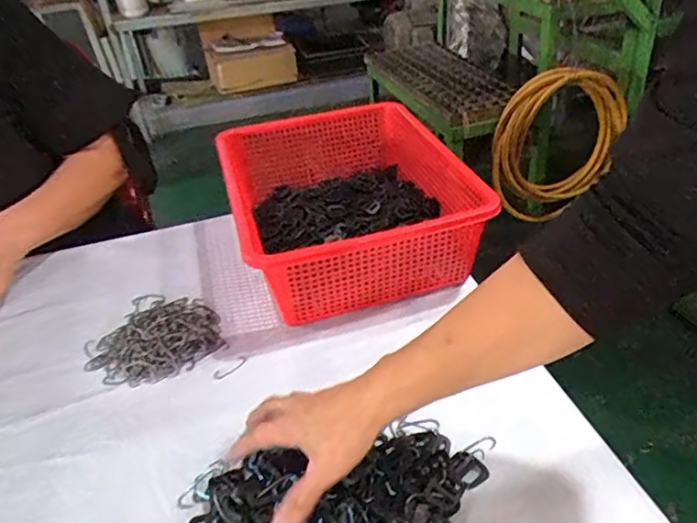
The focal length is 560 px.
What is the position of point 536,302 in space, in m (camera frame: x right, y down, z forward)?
(0.116, 0.025, 0.335)

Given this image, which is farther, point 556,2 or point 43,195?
point 556,2

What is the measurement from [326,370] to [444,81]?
1611mm

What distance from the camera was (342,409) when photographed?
1.261 feet

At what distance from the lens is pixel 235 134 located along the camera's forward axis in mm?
783

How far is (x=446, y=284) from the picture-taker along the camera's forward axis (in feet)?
2.086

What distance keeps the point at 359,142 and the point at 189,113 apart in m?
1.554

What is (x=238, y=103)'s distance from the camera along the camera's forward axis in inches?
97.61

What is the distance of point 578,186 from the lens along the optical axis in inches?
55.64

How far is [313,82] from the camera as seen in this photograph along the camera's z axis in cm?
272.4

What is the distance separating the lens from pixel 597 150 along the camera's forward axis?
4.428ft

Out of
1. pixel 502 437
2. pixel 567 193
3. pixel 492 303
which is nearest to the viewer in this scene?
pixel 492 303

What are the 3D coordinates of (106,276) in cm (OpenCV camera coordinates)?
(-30.4, 1.9, 72.8)

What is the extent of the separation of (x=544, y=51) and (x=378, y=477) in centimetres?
112.8

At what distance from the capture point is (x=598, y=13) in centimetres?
126.2

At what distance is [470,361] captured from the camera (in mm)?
363

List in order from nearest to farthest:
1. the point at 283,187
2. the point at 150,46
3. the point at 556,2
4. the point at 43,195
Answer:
the point at 43,195 < the point at 283,187 < the point at 556,2 < the point at 150,46

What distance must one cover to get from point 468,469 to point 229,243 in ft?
1.474

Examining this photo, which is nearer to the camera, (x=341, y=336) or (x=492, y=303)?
(x=492, y=303)

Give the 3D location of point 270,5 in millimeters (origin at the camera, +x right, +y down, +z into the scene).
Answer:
(-310, -1026, 2254)

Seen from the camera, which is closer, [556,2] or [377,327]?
[377,327]

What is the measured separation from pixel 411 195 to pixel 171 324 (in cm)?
34.1

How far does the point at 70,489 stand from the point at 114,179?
0.459m
